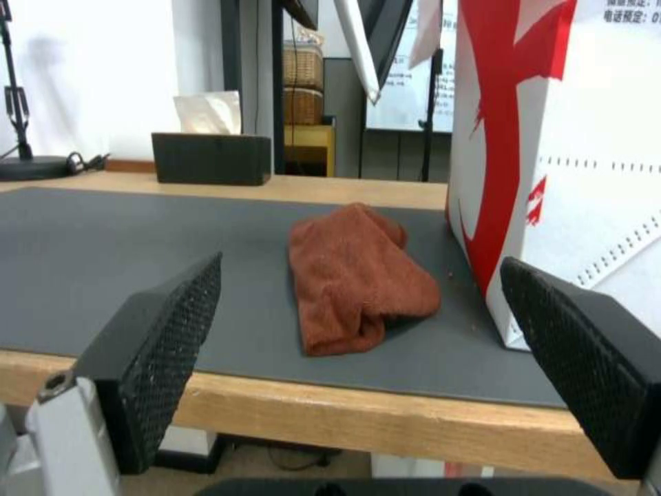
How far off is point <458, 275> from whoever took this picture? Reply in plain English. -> Somewhere near 333 mm.
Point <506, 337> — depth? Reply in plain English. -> Estimated at 229 mm.
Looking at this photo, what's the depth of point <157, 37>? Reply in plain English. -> Point <157, 37> sits about 807 mm away.
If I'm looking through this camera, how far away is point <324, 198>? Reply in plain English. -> Around 638 mm.
